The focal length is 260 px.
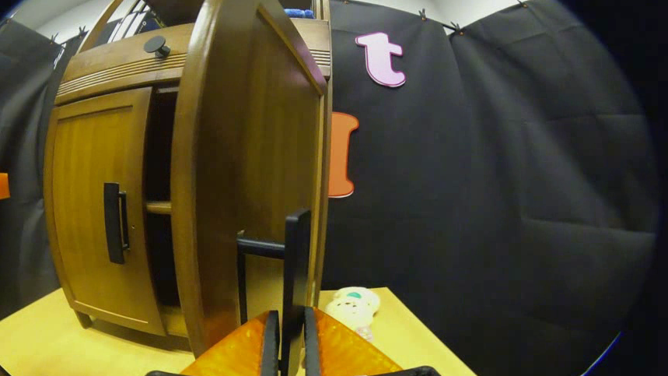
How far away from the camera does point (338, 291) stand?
68.1cm

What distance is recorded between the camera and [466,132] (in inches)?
35.78

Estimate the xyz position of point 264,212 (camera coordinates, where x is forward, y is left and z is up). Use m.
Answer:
(0.173, 0.050, -0.020)

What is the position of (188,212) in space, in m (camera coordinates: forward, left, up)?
(0.095, 0.063, -0.011)

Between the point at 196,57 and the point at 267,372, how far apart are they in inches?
6.26

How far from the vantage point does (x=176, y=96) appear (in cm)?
32.4

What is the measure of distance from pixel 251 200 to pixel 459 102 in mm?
1040

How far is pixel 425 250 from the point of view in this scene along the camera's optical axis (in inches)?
35.31

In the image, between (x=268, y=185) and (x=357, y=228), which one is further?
(x=357, y=228)

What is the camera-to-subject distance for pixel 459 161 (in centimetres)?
90.7

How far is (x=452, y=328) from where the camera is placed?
859 millimetres

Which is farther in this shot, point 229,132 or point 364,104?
point 364,104

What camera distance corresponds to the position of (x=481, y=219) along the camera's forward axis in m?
0.861

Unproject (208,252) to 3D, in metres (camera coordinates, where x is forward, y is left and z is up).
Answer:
(0.106, 0.060, -0.036)

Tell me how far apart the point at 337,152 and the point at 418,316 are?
842 mm

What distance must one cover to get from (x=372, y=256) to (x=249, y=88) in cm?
83.1

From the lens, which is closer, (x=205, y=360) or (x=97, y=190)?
(x=205, y=360)

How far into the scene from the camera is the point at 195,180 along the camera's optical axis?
97 mm

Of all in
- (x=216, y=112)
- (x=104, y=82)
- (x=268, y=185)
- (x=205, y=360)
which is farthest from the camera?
(x=104, y=82)

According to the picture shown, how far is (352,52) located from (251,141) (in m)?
0.854

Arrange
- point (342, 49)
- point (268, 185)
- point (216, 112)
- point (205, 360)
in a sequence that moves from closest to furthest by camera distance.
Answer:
point (205, 360) < point (216, 112) < point (268, 185) < point (342, 49)

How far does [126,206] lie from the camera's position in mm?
285

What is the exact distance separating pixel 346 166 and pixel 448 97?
1.830ft
